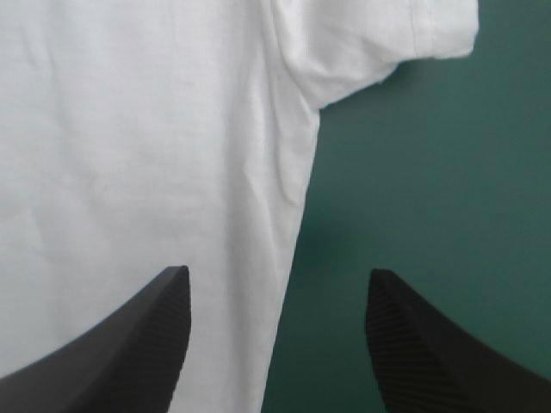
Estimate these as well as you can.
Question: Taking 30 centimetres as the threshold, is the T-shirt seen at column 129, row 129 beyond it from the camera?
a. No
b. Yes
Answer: a

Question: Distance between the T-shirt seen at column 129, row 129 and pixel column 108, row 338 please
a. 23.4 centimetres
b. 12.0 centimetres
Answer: b

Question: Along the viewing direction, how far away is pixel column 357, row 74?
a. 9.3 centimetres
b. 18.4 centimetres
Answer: b

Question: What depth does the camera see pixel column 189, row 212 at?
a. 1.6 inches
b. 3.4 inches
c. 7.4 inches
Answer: c

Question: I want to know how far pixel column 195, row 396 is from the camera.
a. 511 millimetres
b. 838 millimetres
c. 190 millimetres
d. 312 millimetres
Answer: c

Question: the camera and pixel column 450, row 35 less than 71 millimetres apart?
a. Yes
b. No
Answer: b

